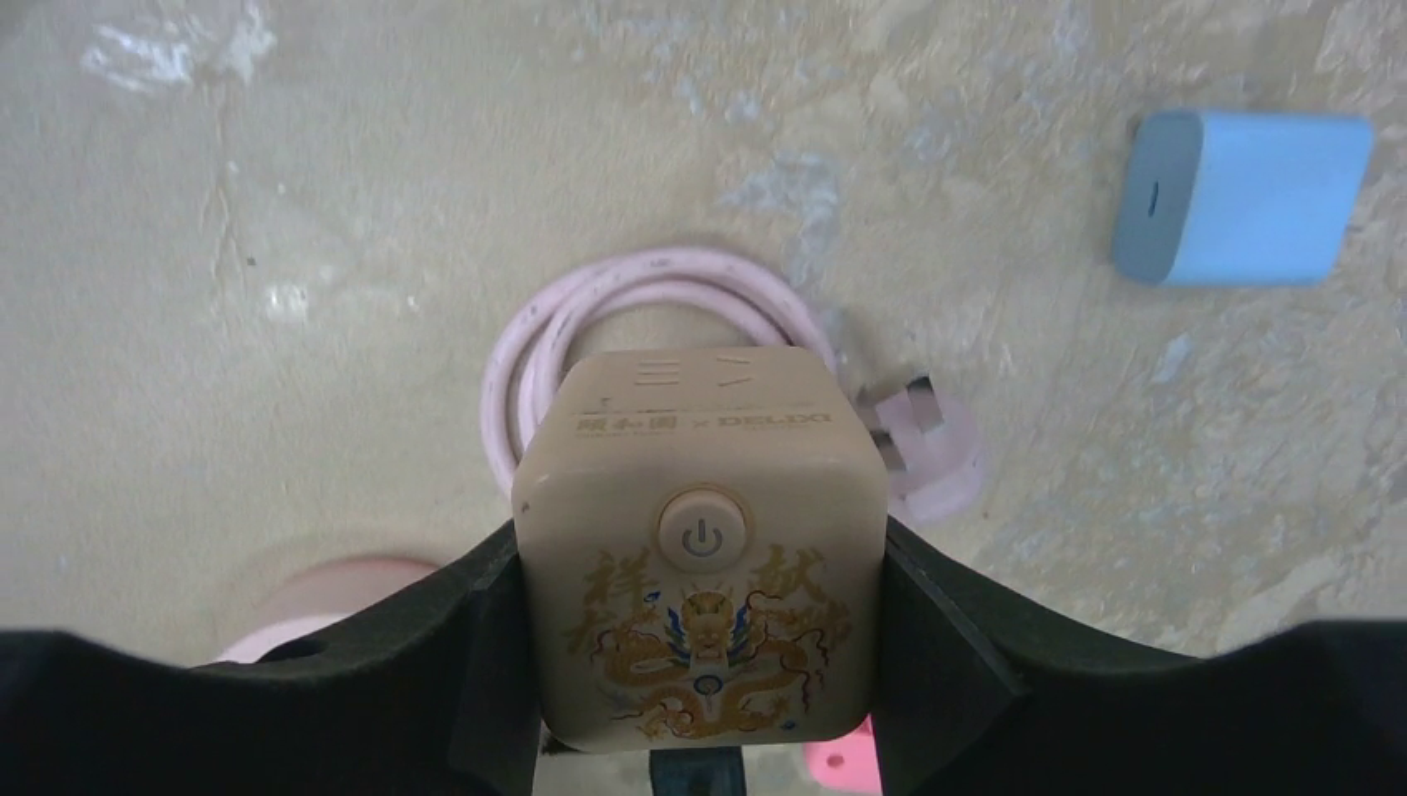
[request] Quick check: the beige cube plug near column 701, row 498 wider than 9 centimeters? (Y/N)
[reply] N
